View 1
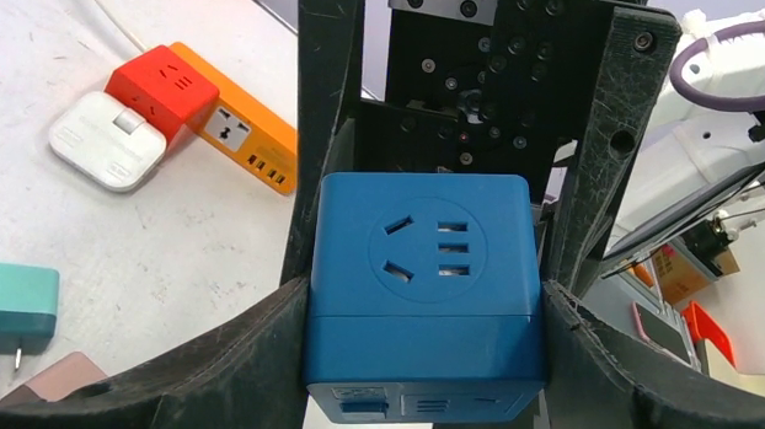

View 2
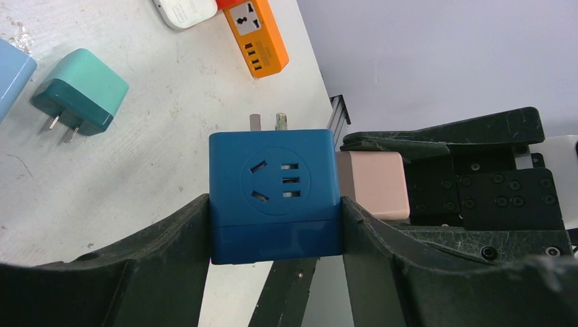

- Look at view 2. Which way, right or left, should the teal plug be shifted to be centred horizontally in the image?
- Right.
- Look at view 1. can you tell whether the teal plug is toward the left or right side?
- Left.
